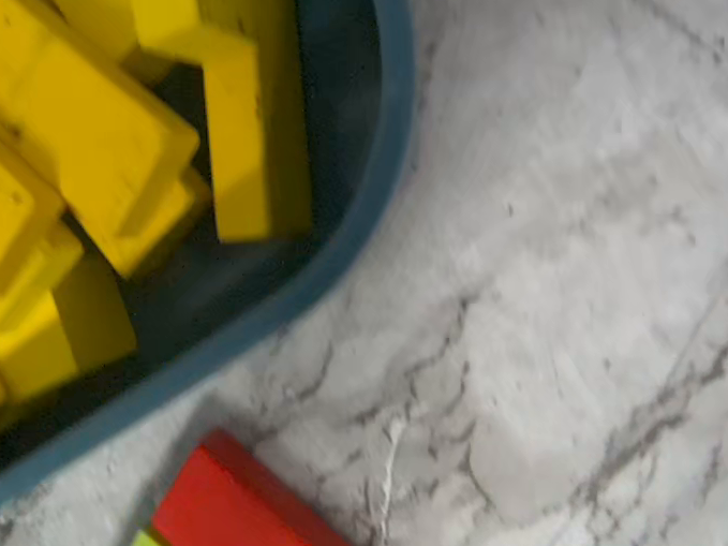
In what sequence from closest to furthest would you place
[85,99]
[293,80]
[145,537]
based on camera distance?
1. [85,99]
2. [293,80]
3. [145,537]

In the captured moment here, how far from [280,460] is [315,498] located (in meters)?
0.014

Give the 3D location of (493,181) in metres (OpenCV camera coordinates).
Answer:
(0.032, -0.022, 0.186)

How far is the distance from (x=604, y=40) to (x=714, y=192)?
41 millimetres

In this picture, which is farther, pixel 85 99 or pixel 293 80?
pixel 293 80

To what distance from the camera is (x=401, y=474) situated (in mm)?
201

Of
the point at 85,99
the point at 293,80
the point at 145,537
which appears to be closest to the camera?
the point at 85,99

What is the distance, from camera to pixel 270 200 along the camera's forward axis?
170mm

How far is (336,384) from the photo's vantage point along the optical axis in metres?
0.204

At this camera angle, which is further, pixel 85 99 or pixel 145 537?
pixel 145 537

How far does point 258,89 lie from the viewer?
166 millimetres

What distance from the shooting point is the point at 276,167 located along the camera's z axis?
17.4 centimetres

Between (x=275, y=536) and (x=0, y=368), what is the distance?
0.289 ft

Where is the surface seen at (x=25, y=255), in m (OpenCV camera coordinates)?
(-0.084, -0.004, 0.169)

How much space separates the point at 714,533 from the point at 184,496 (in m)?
0.132

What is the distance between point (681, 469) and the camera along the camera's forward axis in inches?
7.21

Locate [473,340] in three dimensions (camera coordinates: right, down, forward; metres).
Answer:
(0.027, 0.015, 0.192)

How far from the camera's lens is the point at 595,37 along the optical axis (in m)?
0.177

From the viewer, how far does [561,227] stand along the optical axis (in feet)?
0.602

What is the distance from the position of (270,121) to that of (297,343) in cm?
6.3

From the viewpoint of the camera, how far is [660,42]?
173mm

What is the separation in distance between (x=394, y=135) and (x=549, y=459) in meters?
0.101
